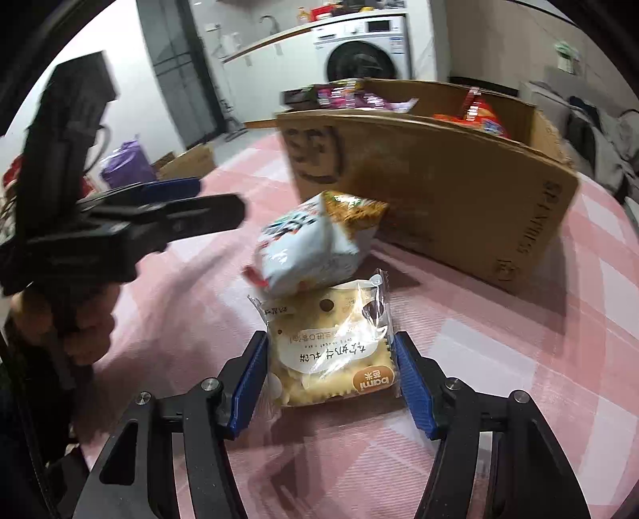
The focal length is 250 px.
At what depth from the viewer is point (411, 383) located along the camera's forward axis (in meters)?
0.090

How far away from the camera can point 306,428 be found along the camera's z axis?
128 millimetres

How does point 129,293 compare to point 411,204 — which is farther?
point 129,293

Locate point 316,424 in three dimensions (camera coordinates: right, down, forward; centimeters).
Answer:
(-0.9, 9.1, 13.0)

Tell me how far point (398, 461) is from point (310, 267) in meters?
0.124

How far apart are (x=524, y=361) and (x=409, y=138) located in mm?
168

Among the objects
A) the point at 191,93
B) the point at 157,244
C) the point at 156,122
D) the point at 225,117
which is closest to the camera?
the point at 157,244

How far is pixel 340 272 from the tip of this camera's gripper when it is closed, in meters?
0.038

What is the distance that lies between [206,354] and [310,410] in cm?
9.0

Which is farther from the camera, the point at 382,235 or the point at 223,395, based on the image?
the point at 382,235

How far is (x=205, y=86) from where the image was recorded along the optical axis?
218.8 centimetres

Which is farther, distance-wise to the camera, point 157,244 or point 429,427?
point 157,244

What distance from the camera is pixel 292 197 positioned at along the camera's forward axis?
286 mm

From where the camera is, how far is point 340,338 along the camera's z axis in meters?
0.119

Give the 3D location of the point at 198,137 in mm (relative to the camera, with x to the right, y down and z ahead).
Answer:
(-1784, -1861, 2570)

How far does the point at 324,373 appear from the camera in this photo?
112mm

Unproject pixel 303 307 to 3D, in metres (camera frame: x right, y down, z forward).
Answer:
(-0.015, 0.017, 0.129)

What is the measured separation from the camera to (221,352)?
0.163m

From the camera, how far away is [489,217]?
0.122 m

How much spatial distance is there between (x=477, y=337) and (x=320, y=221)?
0.131 meters

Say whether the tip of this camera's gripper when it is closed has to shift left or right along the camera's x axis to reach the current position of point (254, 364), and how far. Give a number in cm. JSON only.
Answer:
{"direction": "left", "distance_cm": 3.3}

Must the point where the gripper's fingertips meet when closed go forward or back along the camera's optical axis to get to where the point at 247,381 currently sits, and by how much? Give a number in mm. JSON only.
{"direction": "back", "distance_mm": 46}

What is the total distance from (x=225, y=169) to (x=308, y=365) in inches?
16.14

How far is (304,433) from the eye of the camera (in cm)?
12.7

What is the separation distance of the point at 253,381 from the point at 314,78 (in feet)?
8.458

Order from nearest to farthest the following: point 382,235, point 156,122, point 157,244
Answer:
point 157,244 < point 382,235 < point 156,122

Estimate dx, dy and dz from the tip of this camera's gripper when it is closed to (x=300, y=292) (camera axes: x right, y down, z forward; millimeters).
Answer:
(-17, -27, 2)
